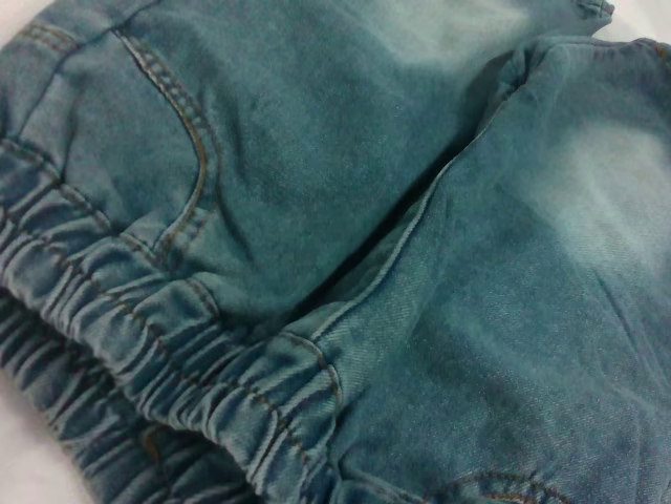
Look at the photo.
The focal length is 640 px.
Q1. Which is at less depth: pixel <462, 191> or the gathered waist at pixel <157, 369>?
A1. The gathered waist at pixel <157, 369>

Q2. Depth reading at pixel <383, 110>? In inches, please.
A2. About 11.6 in

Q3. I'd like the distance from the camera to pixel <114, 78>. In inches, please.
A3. About 9.4 in

